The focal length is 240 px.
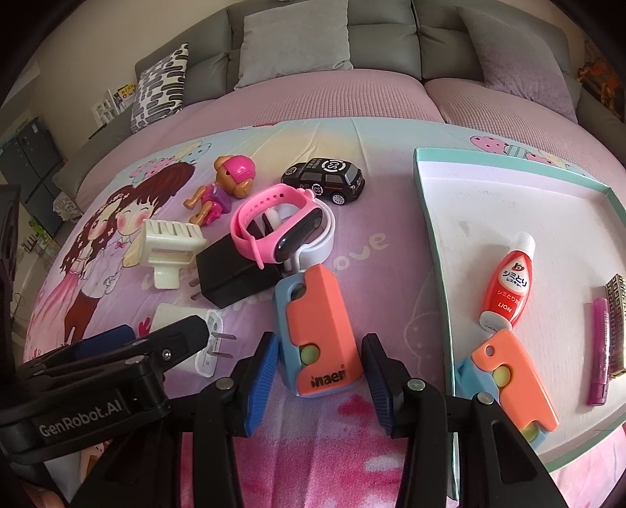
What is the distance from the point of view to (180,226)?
16.4cm

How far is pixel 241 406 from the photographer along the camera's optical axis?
0.070 metres

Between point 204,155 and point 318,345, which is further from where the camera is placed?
point 204,155

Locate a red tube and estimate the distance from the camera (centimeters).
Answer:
(509, 281), 10.2 centimeters

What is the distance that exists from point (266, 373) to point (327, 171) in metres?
0.148

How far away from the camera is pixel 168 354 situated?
0.290 ft

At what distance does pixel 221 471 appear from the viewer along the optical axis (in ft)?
0.135

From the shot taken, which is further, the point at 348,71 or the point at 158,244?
the point at 348,71

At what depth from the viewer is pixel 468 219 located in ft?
0.497

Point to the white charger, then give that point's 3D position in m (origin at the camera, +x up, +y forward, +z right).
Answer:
[213, 355], at (-0.049, 0.133, -0.064)

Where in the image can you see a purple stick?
[599,352]

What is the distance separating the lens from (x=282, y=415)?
0.363 feet

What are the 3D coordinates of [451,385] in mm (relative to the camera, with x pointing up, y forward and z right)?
(-46, 81, 56)

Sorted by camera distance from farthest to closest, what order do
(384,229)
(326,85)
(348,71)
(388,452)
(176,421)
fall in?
(348,71) > (326,85) > (384,229) > (388,452) > (176,421)

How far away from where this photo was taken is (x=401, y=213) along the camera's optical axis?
0.169 m

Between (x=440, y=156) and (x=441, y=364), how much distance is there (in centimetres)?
15.8

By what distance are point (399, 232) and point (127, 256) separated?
27.9 cm

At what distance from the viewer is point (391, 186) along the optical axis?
0.614 feet

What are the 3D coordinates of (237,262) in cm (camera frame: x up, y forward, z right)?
(0.9, 14.1, -4.9)

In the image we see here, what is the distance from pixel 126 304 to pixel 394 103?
0.490m
